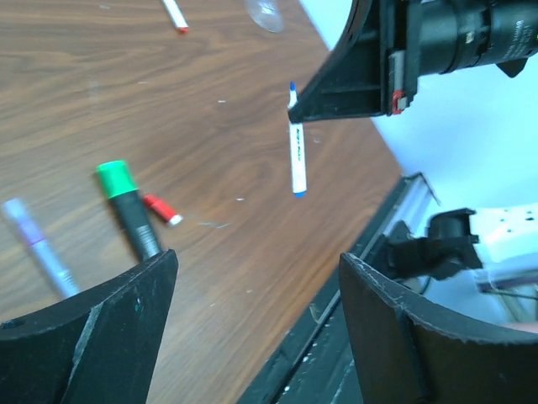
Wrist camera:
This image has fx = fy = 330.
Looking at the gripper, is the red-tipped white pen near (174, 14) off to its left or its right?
Left.

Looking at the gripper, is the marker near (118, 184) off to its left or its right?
Left.

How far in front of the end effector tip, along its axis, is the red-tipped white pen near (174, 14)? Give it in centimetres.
Approx. 40 cm.

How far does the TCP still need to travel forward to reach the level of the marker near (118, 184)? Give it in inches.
Approx. 5 in.

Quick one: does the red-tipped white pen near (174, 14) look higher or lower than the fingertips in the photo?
Higher.

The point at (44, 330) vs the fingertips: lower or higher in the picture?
Lower.

